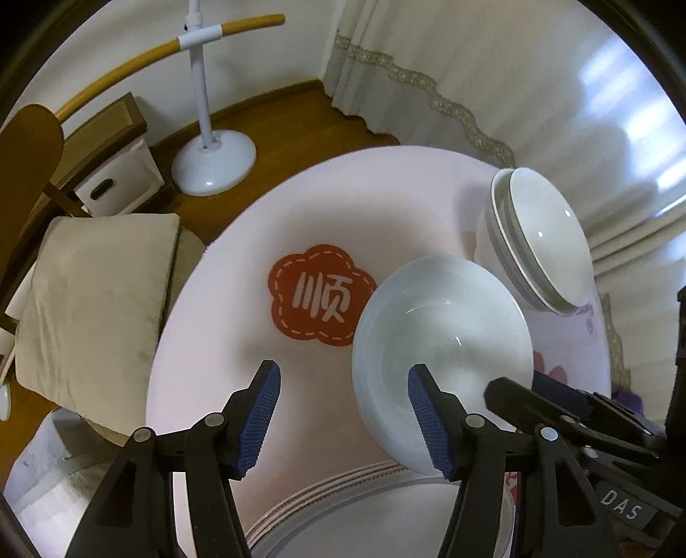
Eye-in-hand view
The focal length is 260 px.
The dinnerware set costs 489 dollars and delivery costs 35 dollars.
Q: Measure the straight-line distance from the small bowl at (442,339) to point (201,113). Answer in a sentence.
A: The distance is about 101.5 centimetres.
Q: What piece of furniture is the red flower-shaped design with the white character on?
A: The round table
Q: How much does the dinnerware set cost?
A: The dinnerware set costs 489 dollars.
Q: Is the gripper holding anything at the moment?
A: No, its black fingers are open and not gripping anything.
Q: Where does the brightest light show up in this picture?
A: The brightest light shows on the pale curtains at the upper right.
